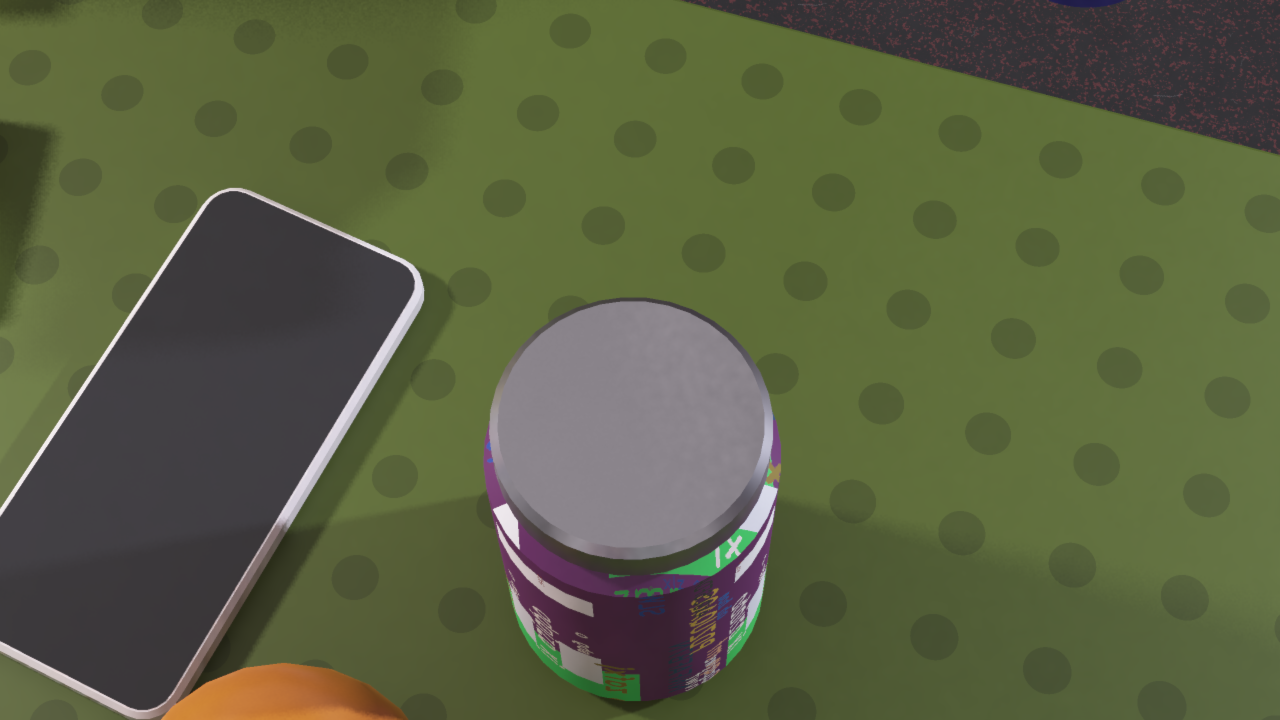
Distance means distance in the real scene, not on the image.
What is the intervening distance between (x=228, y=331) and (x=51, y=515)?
0.071 meters

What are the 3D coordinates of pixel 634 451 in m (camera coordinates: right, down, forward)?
(-0.001, 0.020, 0.440)

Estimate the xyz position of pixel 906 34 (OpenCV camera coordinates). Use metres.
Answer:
(0.232, -0.284, 1.739)

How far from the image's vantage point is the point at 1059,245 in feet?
1.934

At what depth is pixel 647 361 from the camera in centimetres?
44.9

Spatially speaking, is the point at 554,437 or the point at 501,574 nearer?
the point at 554,437

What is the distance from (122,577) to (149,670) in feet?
0.091

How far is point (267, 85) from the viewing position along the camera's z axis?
0.616 meters

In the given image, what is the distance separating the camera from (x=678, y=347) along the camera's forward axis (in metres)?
0.450

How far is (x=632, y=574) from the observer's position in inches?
17.35

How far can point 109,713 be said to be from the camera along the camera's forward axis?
534 mm

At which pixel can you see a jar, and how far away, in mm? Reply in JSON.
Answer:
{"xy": [633, 495], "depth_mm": 435}

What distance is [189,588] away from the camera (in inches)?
21.25

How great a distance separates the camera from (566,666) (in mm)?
516

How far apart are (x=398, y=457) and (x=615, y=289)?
0.081 metres

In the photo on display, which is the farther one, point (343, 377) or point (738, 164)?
point (738, 164)

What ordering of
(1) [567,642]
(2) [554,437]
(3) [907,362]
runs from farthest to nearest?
1. (3) [907,362]
2. (1) [567,642]
3. (2) [554,437]

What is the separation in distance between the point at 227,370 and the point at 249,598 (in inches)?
2.60
